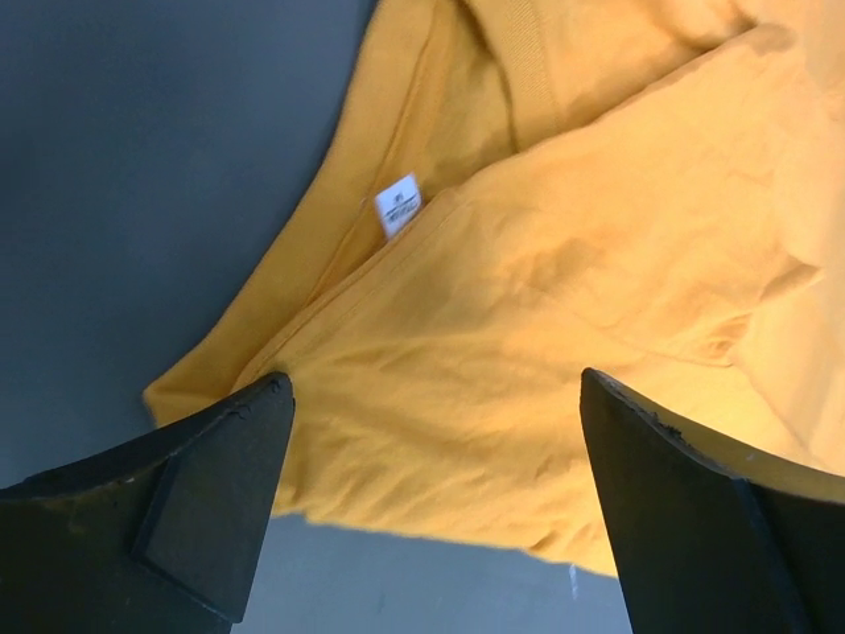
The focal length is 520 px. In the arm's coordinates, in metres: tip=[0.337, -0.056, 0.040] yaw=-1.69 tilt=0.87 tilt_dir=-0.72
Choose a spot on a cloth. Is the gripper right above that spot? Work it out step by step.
Cloth: at (623, 161)
Going straight down, the gripper lands at: (395, 366)
Offset right in the picture ≈ 0.102 m
Offset up in the picture ≈ 0.070 m
Picture right, in the arm's axes = (cos(yaw), sin(yaw)) = (cos(-1.69), sin(-1.69)) = (-0.119, -0.993)
Picture up, in the arm's axes = (-sin(yaw), cos(yaw)) = (0.993, -0.119)
Move = offset right * picture right + offset up * picture up = 0.102 * (-0.119, -0.993) + 0.070 * (0.993, -0.119) = (0.057, -0.110) m
Goal = tip + move = (0.337, -0.056) + (0.057, -0.110) = (0.394, -0.166) m
Length of the move = sqrt(0.057^2 + (-0.110)^2) = 0.124 m
Lined up (within 0.02 m)? 0.124 >= 0.02, so no
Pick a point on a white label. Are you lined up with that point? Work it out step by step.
White label: at (400, 201)
Going straight down, the gripper lands at: (395, 366)
Offset right in the picture ≈ 0.002 m
Offset up in the picture ≈ 0.053 m
Picture right, in the arm's axes = (cos(yaw), sin(yaw)) = (cos(-1.69), sin(-1.69)) = (-0.119, -0.993)
Picture up, in the arm's axes = (-sin(yaw), cos(yaw)) = (0.993, -0.119)
Move = offset right * picture right + offset up * picture up = 0.002 * (-0.119, -0.993) + 0.053 * (0.993, -0.119) = (0.052, -0.008) m
Goal = tip + move = (0.337, -0.056) + (0.052, -0.008) = (0.389, -0.064) m
Length of the move = sqrt(0.052^2 + (-0.008)^2) = 0.053 m
Lined up (within 0.02 m)? 0.053 >= 0.02, so no
